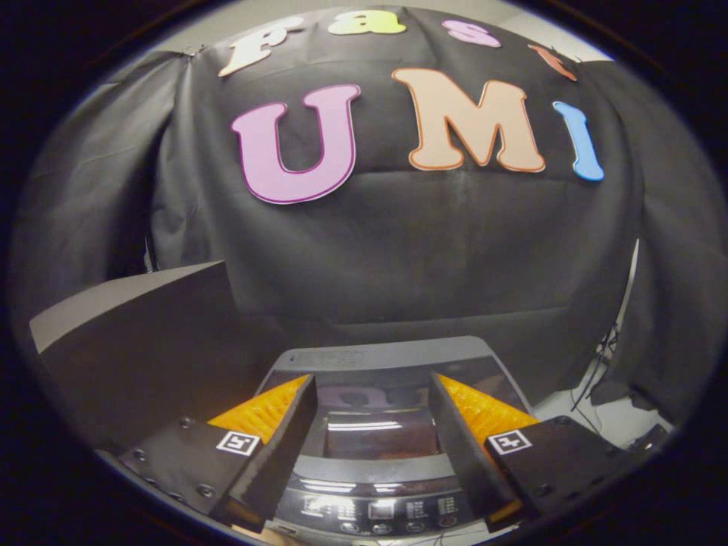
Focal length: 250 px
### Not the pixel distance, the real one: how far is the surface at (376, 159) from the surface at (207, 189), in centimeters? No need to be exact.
The distance is about 41 cm.

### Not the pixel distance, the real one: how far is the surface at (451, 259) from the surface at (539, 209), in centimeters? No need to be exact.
The distance is about 25 cm.

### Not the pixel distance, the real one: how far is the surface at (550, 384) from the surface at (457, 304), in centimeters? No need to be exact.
The distance is about 60 cm.

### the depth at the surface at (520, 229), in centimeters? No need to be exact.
Looks like 46 cm.

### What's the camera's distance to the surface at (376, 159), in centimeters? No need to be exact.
It's roughly 43 cm from the lens.

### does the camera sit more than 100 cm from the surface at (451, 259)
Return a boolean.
False

